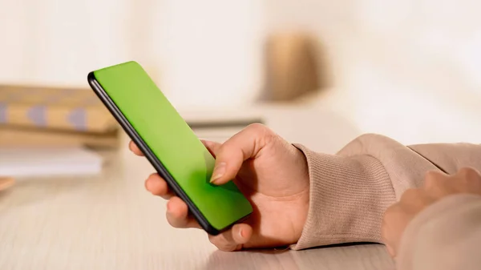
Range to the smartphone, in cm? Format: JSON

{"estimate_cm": 71.6}

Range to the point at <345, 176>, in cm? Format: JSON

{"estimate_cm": 77.9}

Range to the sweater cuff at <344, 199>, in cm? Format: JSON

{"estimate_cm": 77.1}

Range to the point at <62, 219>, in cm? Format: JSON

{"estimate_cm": 84.9}

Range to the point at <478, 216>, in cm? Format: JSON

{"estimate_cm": 57.9}

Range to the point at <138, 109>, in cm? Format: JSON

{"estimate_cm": 70.9}

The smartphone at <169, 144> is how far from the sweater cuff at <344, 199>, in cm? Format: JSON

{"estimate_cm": 14.8}

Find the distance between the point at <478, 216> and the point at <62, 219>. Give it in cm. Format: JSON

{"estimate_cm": 39.5}

